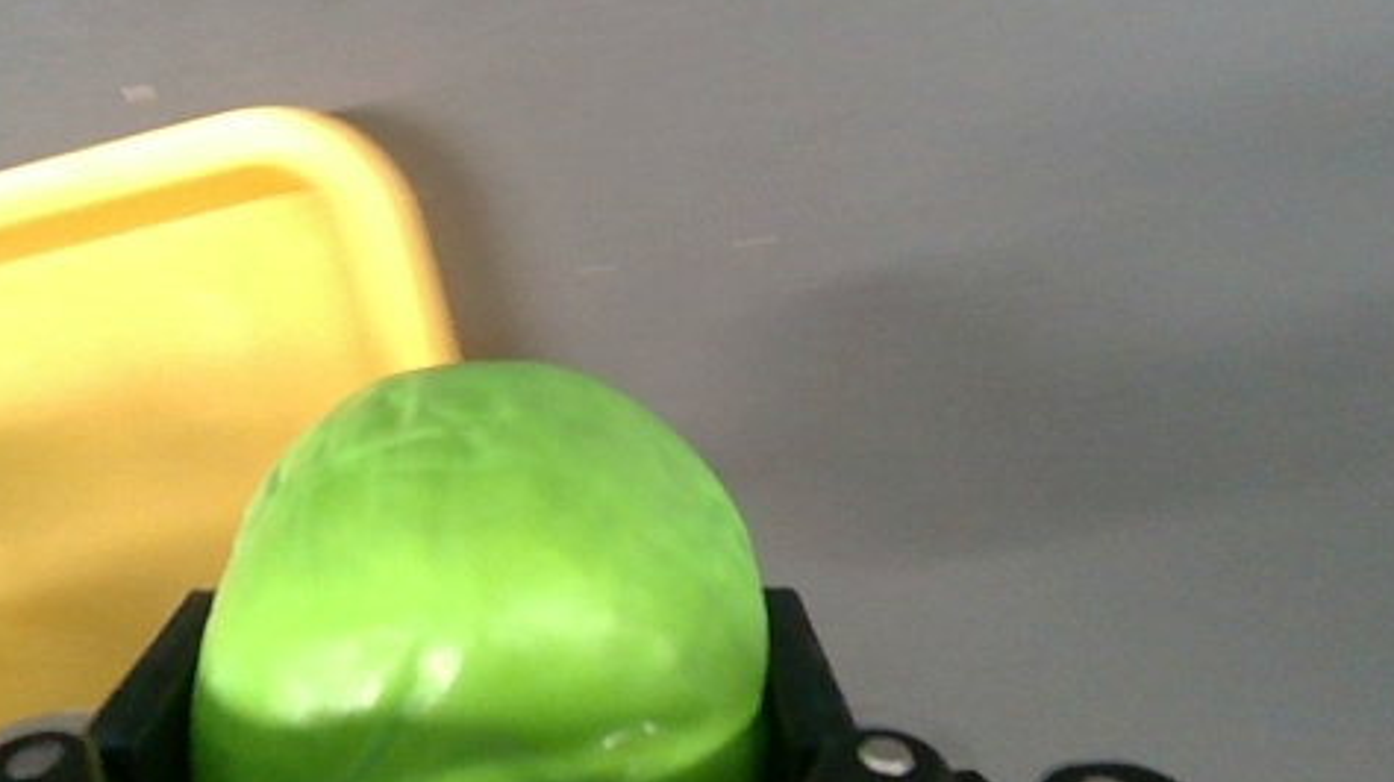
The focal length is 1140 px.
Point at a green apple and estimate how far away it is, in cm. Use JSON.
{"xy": [480, 680], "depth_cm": 11.3}
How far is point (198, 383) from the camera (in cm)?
31.9
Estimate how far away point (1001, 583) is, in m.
0.306
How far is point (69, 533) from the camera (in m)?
0.331
